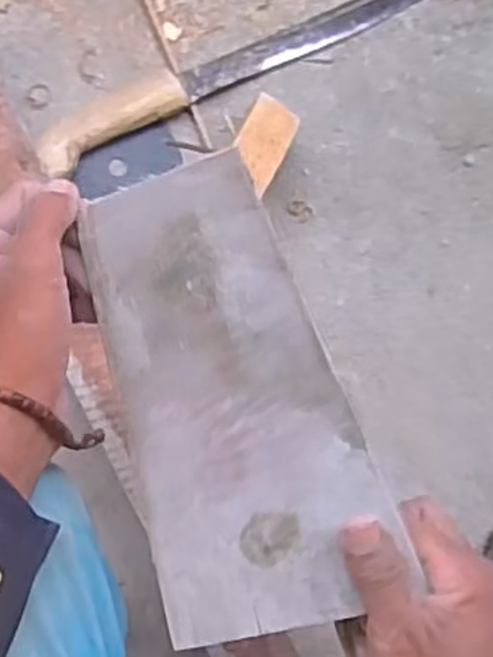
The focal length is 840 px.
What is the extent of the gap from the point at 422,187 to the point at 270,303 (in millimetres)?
396

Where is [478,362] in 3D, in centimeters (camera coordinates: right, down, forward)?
(18.9, 3.0, 71.4)

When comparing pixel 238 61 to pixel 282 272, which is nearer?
pixel 282 272

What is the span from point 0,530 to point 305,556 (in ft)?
0.451

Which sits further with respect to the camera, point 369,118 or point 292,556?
point 369,118

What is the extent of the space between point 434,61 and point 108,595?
1.815 feet

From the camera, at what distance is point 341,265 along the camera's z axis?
2.292 feet

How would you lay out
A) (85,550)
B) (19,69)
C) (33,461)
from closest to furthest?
1. (33,461)
2. (85,550)
3. (19,69)

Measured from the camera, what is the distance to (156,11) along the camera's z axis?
709mm

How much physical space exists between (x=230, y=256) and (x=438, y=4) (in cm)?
49.0

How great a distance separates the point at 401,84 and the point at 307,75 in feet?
0.270

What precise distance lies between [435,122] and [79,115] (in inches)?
11.77

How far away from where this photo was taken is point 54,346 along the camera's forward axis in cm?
35.3

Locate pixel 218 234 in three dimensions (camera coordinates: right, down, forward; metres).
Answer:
(-0.013, -0.041, 0.376)

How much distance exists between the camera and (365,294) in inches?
27.62

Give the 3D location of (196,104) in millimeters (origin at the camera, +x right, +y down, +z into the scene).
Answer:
(-42, -181, 698)

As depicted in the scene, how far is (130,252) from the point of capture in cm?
38.3

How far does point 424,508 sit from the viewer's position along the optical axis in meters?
0.417

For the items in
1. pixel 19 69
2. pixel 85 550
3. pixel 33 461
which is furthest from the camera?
pixel 19 69

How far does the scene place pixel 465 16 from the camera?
30.22 inches

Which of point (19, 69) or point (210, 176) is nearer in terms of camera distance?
point (210, 176)

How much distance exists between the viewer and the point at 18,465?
0.342 metres

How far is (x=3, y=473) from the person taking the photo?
33.3 centimetres
